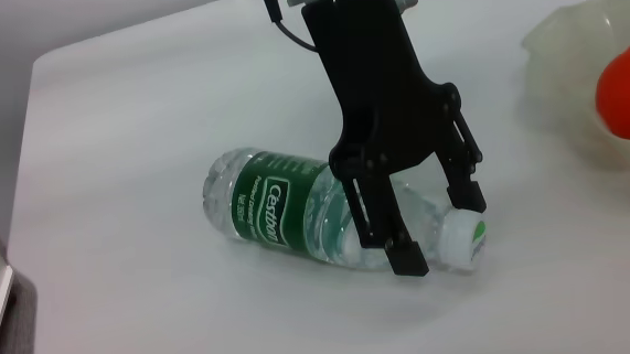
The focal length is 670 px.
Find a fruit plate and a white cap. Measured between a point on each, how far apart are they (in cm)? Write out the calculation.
Fruit plate: at (574, 44), depth ≈ 52.0 cm
White cap: at (461, 240), depth ≈ 36.4 cm
Gap across the image ≈ 16.8 cm
Depth gap = 52.0 - 36.4 = 15.6 cm
Straight-line distance = sqrt(gap across the image^2 + depth gap^2) = sqrt(16.8^2 + 15.6^2) = 22.9 cm
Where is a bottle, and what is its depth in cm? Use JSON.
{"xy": [277, 201], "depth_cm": 40.0}
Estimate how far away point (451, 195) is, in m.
0.38
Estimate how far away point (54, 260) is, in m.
0.47
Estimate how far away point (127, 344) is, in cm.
39.4
